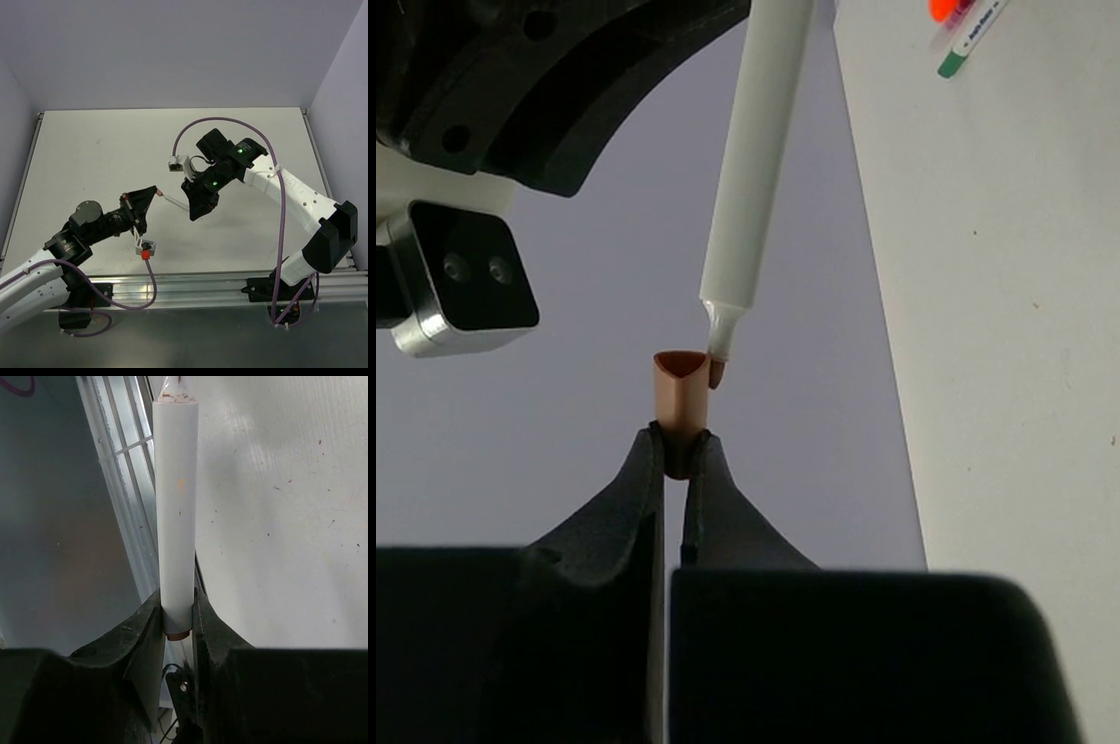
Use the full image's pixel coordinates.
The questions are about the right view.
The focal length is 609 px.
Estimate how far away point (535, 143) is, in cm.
16.5
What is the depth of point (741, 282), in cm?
13.0
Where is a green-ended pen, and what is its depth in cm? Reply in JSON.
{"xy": [965, 44], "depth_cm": 46.7}
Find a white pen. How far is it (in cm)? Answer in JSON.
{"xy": [745, 186], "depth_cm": 12.6}
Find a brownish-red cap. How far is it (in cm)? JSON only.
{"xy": [678, 381], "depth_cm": 13.3}
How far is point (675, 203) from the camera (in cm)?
76.0
